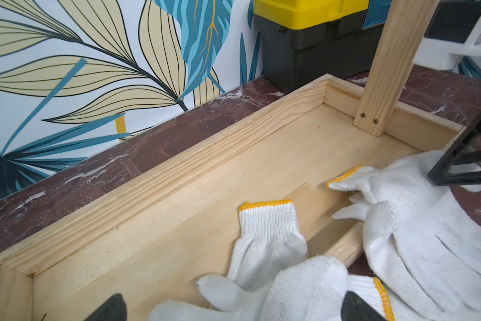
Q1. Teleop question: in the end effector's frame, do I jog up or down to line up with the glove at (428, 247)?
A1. Down.

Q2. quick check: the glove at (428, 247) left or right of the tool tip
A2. Right.

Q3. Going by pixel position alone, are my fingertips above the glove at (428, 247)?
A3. No.

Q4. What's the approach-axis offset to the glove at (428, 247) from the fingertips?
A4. ~4.4 in.

